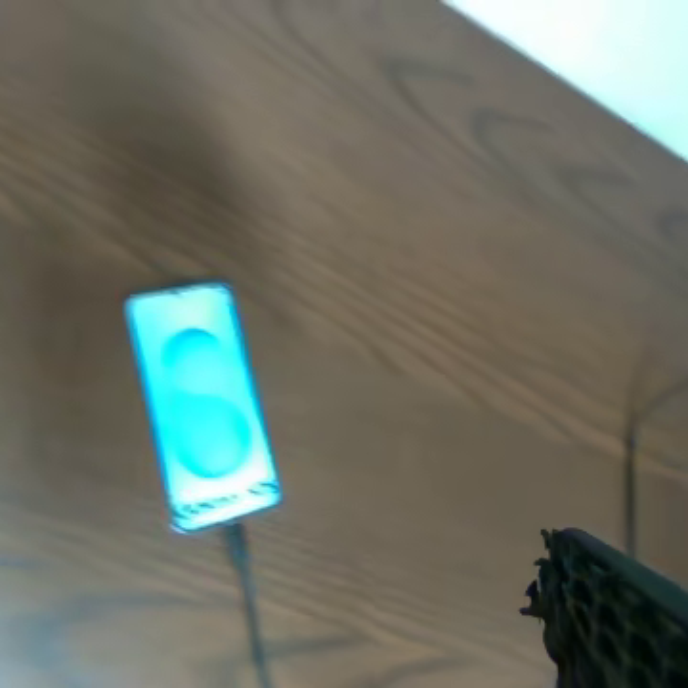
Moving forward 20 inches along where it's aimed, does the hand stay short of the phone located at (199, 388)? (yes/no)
no
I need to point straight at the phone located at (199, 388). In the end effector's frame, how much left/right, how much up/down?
Move the gripper 36 millimeters to the left and 122 millimeters down.
